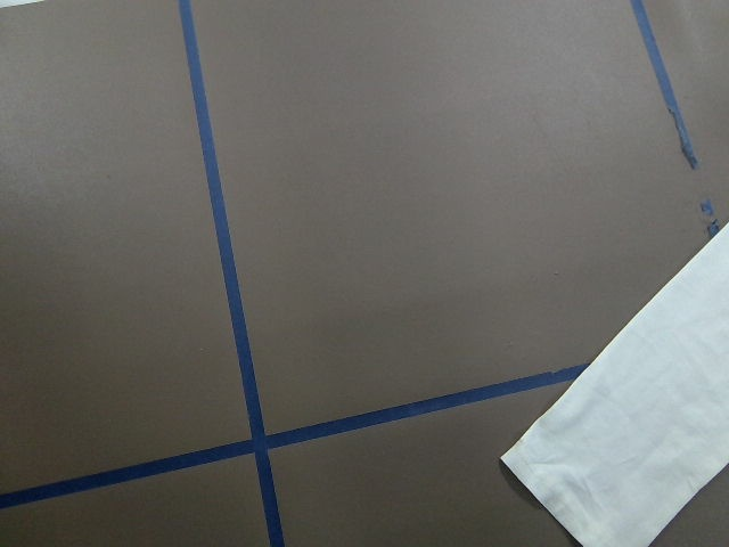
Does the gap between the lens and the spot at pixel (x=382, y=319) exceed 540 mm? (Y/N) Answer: N.
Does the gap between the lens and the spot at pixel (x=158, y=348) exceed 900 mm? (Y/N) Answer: N.
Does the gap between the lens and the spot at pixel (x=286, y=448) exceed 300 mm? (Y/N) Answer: Y.
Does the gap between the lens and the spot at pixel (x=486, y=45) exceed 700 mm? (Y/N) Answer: N.
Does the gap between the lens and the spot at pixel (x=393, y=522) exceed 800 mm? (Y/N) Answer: N.
